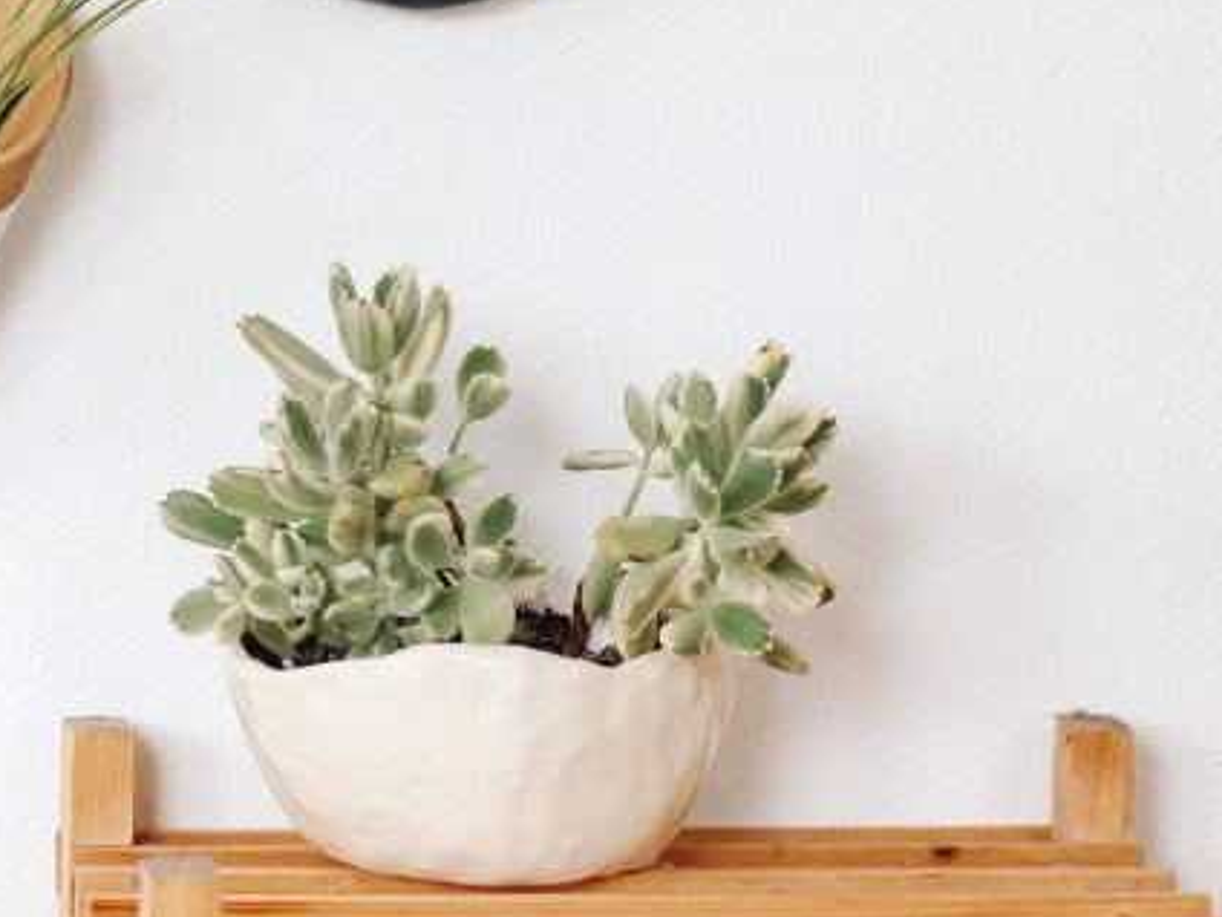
(1) Which is the longer object end to end, the succulent plant seen at 468,569 or the white ceramic bowl planter seen at 485,759?
Solution: The succulent plant
(2) Find the depth of the white ceramic bowl planter seen at 485,759.
Solution: ~4.1 feet
